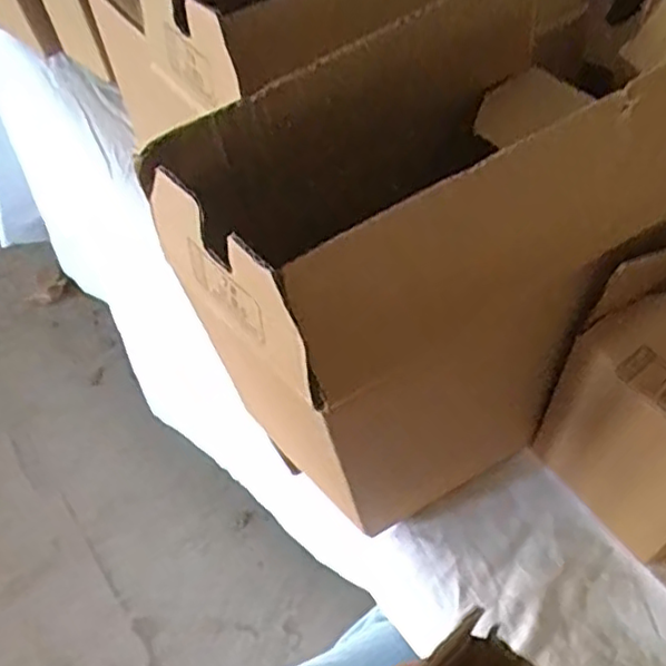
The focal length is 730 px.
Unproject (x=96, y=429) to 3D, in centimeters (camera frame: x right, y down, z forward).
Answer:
(-41.7, 17.1, 128.2)

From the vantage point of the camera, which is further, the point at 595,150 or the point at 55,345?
the point at 55,345

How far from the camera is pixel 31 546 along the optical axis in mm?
1117

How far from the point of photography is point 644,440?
1.171ft

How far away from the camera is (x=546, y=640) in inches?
15.40

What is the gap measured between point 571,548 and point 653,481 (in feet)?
0.278

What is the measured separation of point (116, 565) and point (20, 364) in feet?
1.615

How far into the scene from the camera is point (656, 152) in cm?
33.9

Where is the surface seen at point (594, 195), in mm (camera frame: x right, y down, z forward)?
(118, -61, 337)

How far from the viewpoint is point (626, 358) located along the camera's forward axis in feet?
1.173

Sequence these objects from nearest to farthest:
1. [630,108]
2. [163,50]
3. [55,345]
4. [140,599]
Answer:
[630,108]
[163,50]
[140,599]
[55,345]

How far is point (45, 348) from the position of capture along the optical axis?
56.00 inches

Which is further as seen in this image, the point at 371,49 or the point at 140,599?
the point at 140,599

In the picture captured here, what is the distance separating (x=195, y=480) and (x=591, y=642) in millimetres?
878

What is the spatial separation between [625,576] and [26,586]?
95.5cm

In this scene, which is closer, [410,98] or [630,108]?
[630,108]

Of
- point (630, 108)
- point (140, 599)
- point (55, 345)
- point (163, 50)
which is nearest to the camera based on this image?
point (630, 108)

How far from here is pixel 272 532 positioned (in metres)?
1.104

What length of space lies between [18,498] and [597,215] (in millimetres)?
1084

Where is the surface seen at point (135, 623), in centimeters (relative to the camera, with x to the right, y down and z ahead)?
(-28.8, 42.3, 103.1)

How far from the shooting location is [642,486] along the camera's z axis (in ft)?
1.200

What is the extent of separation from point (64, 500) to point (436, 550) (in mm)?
918

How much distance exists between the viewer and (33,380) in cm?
136.1
